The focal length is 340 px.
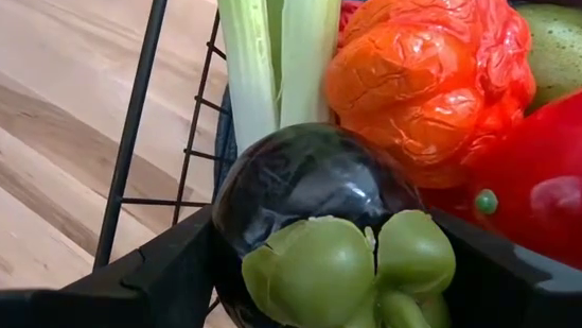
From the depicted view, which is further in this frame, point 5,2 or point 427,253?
point 5,2

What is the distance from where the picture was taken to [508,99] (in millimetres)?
110

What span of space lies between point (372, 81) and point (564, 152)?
0.053 meters

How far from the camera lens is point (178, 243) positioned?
0.075 m

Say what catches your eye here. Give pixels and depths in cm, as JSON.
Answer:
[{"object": "celery", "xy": [279, 40], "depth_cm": 14.3}, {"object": "dark round fruit", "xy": [304, 196], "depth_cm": 7.6}]

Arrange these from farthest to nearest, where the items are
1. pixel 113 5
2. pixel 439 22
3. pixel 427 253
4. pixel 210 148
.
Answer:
1. pixel 113 5
2. pixel 210 148
3. pixel 439 22
4. pixel 427 253

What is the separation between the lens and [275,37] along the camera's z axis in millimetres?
143

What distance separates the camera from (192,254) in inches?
3.05

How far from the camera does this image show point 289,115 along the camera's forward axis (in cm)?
14.6

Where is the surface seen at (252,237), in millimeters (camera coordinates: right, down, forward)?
(-8, 16, 76)

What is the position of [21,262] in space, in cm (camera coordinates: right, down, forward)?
(-22.6, 8.3, 28.2)

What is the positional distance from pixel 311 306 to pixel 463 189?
77 mm

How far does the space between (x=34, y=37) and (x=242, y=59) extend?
0.276 m

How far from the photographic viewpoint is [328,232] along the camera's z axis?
6.8 cm

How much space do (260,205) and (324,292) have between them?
2.4cm

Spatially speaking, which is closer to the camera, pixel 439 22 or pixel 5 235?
pixel 439 22

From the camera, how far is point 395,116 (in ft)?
0.359

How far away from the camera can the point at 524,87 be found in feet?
0.369
